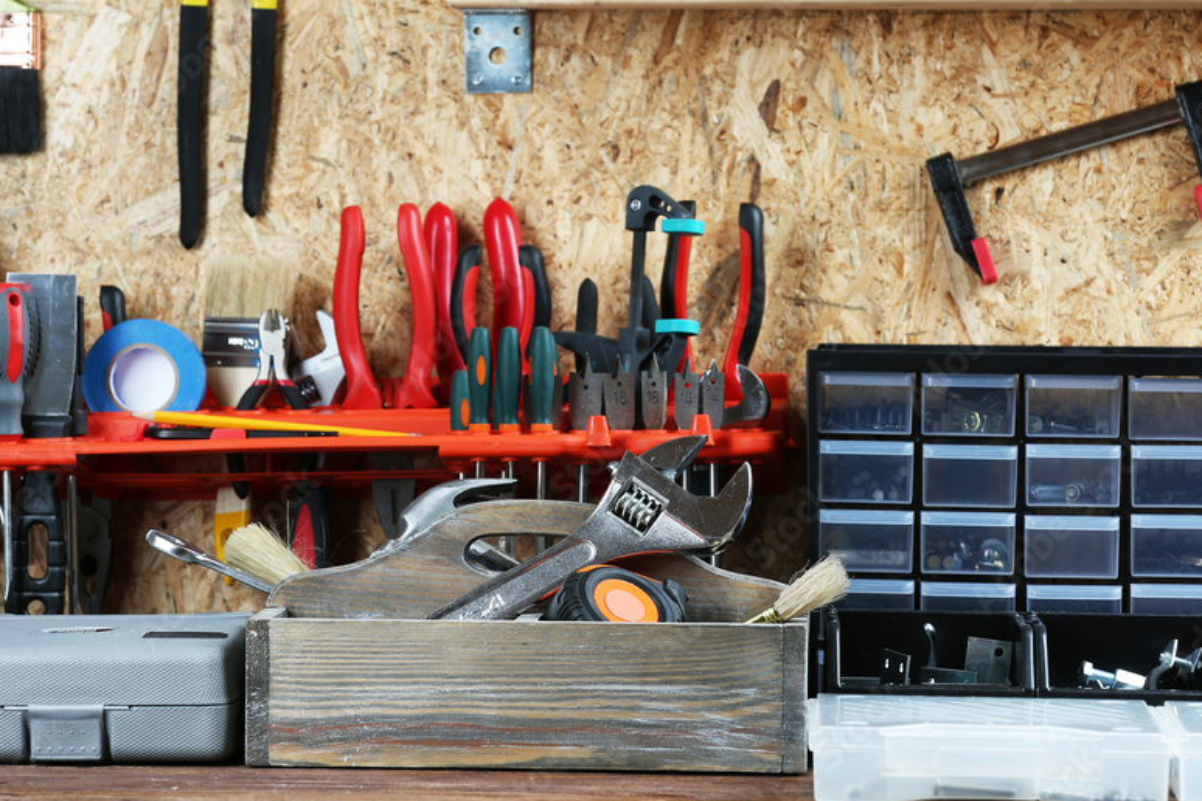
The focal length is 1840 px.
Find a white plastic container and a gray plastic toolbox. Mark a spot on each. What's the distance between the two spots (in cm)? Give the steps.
White plastic container: pixel (986, 750), depth ≈ 95.6 cm
Gray plastic toolbox: pixel (76, 688), depth ≈ 99.9 cm
Gap in the image plane ≈ 48.6 cm
Depth gap = 99.9 - 95.6 = 4.3 cm
Total distance = √(gap in the image plane² + depth gap²) = √(48.6² + 4.3²) = 48.8 cm
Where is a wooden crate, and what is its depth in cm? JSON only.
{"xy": [525, 696], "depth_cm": 97.9}
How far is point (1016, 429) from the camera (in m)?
1.15
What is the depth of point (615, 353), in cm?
119.9
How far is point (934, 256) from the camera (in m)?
1.29
